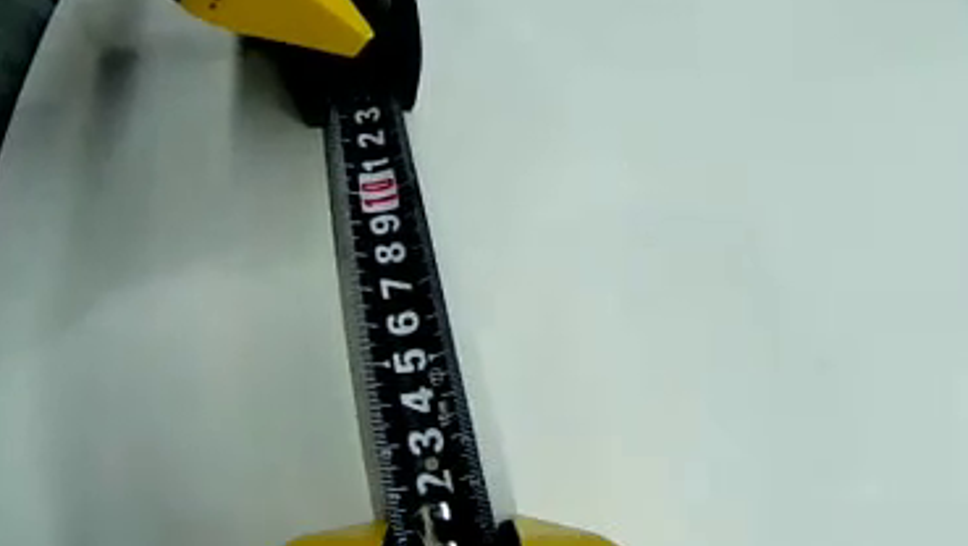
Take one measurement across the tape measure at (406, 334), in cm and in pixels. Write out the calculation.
Real size ≈ 2.6 cm
Opposite edges: (349, 347), (449, 325)
Size in the image = √((449 - 349)² + (347 - 325)²) = 102 px
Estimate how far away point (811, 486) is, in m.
0.121
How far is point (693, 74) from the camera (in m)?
0.185
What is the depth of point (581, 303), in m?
0.149
